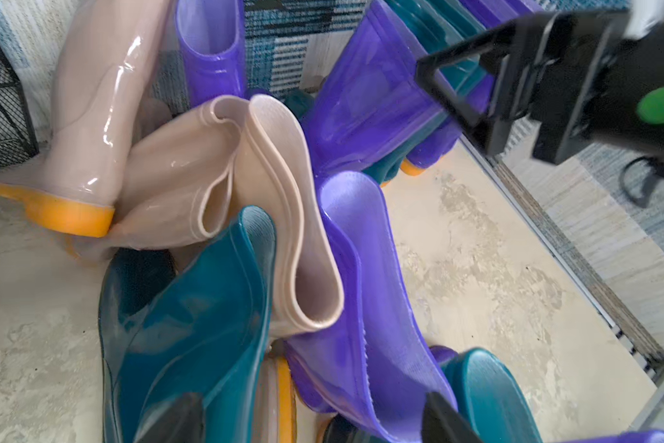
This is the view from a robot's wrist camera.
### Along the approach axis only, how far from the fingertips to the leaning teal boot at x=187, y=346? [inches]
4.9 in

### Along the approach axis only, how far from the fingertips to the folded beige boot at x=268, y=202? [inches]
6.4 in

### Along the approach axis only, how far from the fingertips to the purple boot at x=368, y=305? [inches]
3.8 in

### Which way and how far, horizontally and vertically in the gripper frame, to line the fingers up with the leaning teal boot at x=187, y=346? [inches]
left: 3.9 in / down: 4.2 in

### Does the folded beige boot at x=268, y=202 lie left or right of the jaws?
left

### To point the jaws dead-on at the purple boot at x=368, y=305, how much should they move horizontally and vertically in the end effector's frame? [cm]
right: 3.3 cm / down: 4.5 cm

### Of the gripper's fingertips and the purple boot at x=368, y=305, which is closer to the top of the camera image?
the purple boot at x=368, y=305

